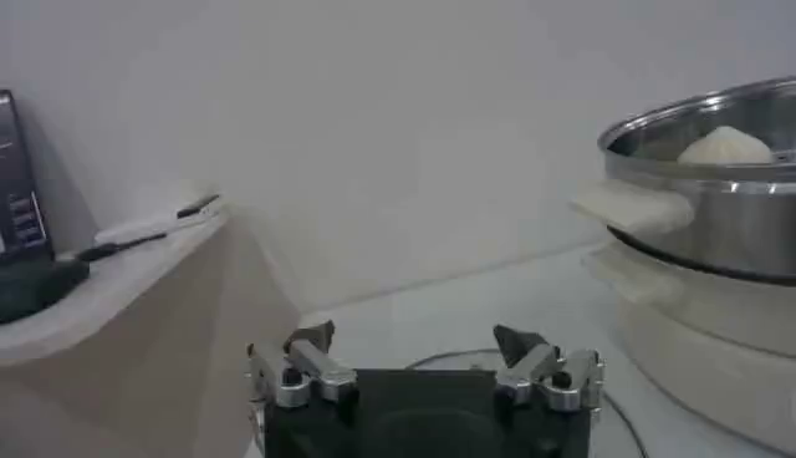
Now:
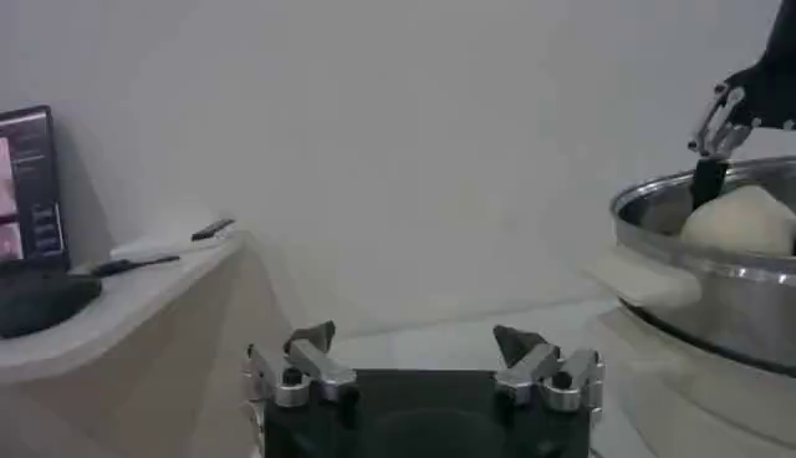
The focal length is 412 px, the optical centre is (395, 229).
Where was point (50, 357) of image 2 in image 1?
[41, 338]
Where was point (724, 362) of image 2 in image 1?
[718, 281]
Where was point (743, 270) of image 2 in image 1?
[734, 186]
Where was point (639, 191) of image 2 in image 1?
[627, 126]
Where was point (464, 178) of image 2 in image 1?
[450, 132]
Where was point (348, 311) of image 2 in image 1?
[344, 277]
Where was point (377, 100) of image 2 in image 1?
[354, 57]
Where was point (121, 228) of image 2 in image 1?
[102, 211]
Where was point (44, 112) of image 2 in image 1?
[6, 97]
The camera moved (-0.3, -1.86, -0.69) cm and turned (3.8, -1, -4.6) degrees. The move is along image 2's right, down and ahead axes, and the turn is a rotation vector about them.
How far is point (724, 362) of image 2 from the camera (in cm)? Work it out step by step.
Same point in image 1: (718, 281)
Lens distortion: small
With the camera's turn undone = (718, 281) rotated by (-3.8, 1, 4.6) degrees = (728, 337)
Disparity in y = 337 − 362 = -25 px
Pixels from centre = 337 − 229 = 108 px
Depth = (focal length × move down − pixels from centre × move ahead) ÷ disparity = (412 × (-1.86) − 108 × (-0.69)) ÷ (-25) = (-766.32 − (-74.52)) ÷ (-25) = -691.8 ÷ (-25) = 27.7 cm
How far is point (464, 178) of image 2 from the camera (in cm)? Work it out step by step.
Same point in image 1: (450, 132)
Lens distortion: small
With the camera's turn undone = (450, 132) rotated by (-3.8, 1, 4.6) degrees = (463, 165)
Disparity in y = 165 − 178 = -13 px
Pixels from centre = 165 − 229 = -64 px
Depth = (focal length × move down − pixels from centre × move ahead) ÷ disparity = (412 × (-1.86) − (-64) × (-0.69)) ÷ (-13) = (-766.32 − 44.16) ÷ (-13) = -810.48 ÷ (-13) = 62.3 cm
